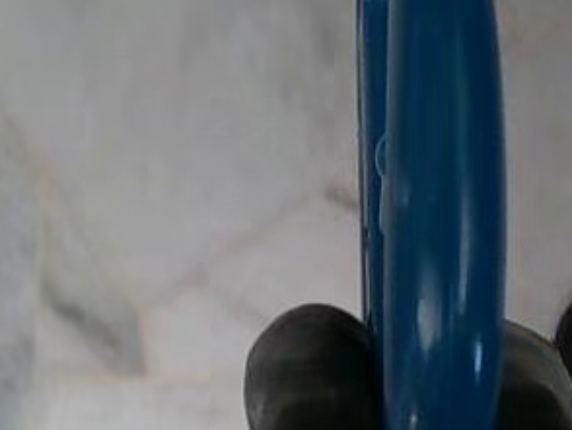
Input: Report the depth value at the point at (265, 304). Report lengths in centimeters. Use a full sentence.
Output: Measured from the camera, the point at (265, 304) is 66.3 centimeters away.
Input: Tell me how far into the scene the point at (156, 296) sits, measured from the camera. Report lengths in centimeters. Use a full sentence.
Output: The estimated depth of the point at (156, 296) from the camera is 68.0 centimeters.
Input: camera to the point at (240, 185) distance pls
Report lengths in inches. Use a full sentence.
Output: In camera coordinates, the point at (240, 185) has a depth of 26.3 inches.
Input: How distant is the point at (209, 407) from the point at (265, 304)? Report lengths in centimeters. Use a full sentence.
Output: The distance from the point at (265, 304) to the point at (209, 407) is 10.2 centimeters.
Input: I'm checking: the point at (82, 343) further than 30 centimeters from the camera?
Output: yes
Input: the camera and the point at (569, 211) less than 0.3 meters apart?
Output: no
